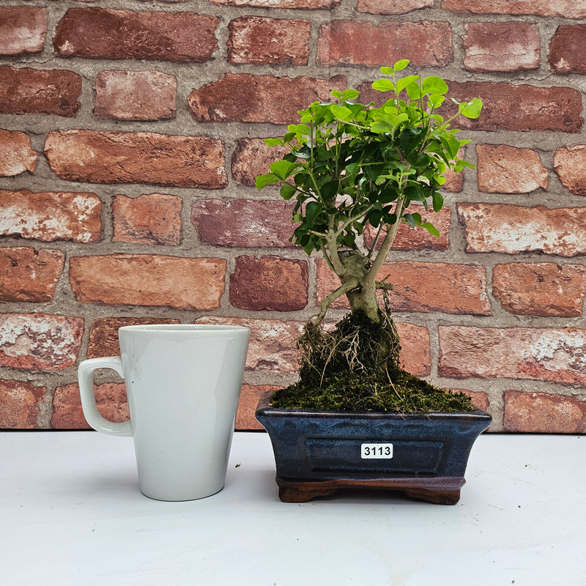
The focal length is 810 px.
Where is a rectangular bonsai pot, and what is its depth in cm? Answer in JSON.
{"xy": [370, 450], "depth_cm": 50.4}
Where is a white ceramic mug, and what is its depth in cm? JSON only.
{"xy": [176, 403], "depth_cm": 50.1}
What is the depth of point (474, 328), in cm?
71.5
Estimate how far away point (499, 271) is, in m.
0.717
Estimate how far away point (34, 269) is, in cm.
70.7
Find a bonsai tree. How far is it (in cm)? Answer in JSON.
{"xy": [356, 201], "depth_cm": 53.2}
